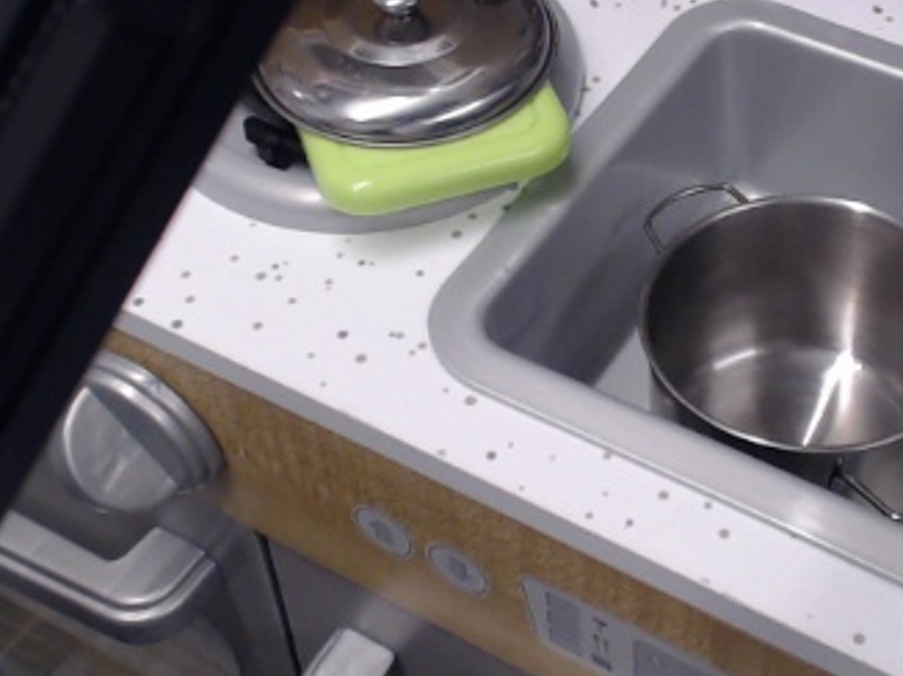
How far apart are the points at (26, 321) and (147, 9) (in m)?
0.037
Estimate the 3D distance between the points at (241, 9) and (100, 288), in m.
0.035
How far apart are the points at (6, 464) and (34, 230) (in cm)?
3.2
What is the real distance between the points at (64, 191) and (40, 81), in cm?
1.1
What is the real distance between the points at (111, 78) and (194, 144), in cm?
1.4
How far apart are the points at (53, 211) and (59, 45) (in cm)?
1.7
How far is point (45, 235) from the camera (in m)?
0.171
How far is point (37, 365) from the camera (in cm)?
18.0
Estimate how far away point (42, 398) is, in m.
0.183
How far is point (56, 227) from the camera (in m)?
0.171
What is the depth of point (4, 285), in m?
0.171
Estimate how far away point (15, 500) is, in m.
0.189
